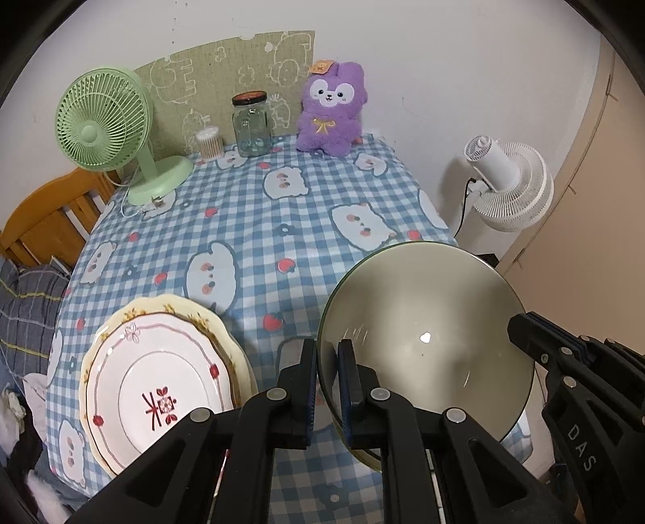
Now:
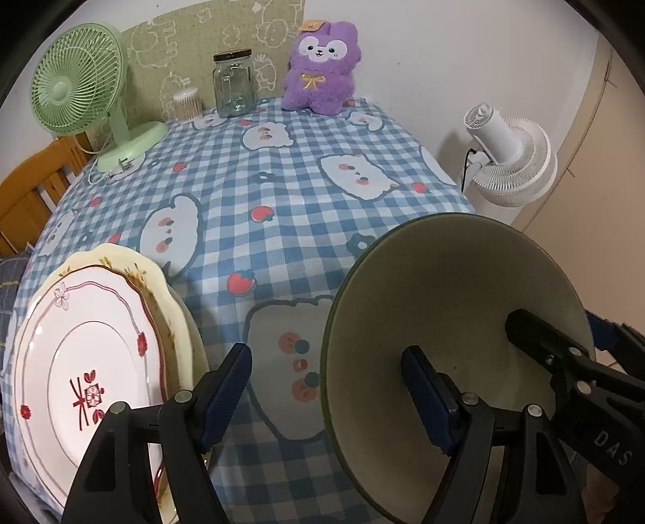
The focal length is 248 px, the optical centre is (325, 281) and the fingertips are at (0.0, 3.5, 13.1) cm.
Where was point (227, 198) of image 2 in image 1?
[257, 249]
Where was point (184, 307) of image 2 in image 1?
[238, 344]
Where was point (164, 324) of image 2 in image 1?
[226, 356]
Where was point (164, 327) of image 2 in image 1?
[226, 358]
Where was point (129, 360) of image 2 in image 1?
[198, 380]
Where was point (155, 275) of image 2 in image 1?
[215, 322]
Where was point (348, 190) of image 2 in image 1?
[353, 242]
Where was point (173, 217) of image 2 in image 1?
[212, 262]
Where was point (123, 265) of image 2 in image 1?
[186, 312]
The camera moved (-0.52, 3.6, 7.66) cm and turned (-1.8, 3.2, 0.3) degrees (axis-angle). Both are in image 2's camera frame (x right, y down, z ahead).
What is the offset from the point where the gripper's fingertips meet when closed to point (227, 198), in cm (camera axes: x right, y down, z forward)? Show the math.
Match in image 1: (257, 249)
Lens distortion: too large to triangulate
Estimated depth ≈ 24.3 cm
Right of the camera ≈ -10.6 cm
Down from the camera ≈ -9.1 cm
Offset = (right, down, depth) − fingertips = (-10.6, -9.1, 24.3) − (0.0, 3.5, 13.1) = (-10.6, -12.6, 11.2) cm
Would the fingertips close on that exact spot? no
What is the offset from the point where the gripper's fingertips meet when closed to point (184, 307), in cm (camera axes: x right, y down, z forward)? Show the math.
Match in image 1: (238, 344)
Lens distortion: too large to triangulate
Estimated depth ≈ 13.1 cm
Right of the camera ≈ -8.5 cm
Down from the camera ≈ 1.6 cm
Offset = (right, down, depth) − fingertips = (-8.5, 1.6, 13.1) − (0.0, 3.5, 13.1) = (-8.5, -1.9, 0.0) cm
Would the fingertips close on that exact spot? no
